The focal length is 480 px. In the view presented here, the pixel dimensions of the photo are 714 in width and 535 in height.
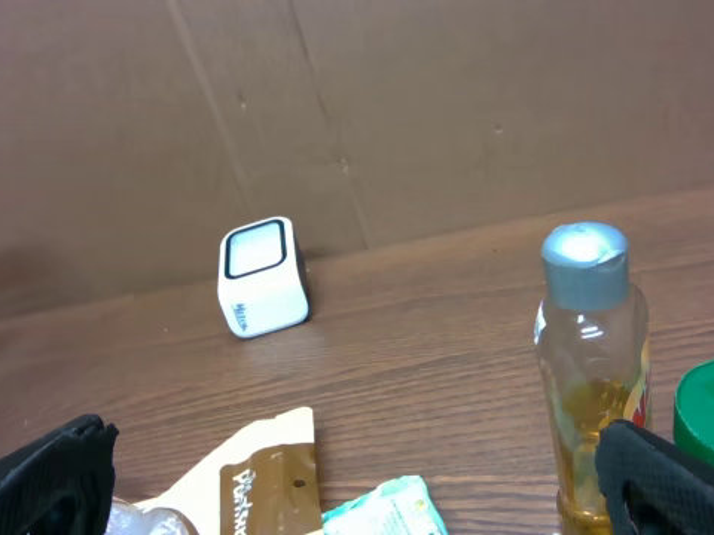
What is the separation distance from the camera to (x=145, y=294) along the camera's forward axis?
74.5 centimetres

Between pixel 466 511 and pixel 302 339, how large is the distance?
0.259 m

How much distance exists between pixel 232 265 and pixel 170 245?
237mm

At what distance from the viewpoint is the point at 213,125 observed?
620mm

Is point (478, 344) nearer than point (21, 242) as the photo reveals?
Yes

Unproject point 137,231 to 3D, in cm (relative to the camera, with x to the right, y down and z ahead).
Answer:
(-32.8, -5.5, 72.8)

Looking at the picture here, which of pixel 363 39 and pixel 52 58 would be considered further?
pixel 52 58

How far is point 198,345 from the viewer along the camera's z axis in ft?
1.803

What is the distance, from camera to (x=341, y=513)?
0.266m

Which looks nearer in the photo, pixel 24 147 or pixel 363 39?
pixel 363 39

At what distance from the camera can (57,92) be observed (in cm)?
64.7

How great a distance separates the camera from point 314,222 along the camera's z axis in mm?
656

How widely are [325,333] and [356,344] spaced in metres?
0.046

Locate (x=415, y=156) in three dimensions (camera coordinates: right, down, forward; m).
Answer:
(0.072, -0.135, 0.585)

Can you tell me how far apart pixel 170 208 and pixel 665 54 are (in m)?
0.635

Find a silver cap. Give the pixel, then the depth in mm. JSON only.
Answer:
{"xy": [586, 269], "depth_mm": 174}

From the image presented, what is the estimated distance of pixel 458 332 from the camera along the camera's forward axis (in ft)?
1.399

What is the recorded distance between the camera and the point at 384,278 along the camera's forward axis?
56.0 cm
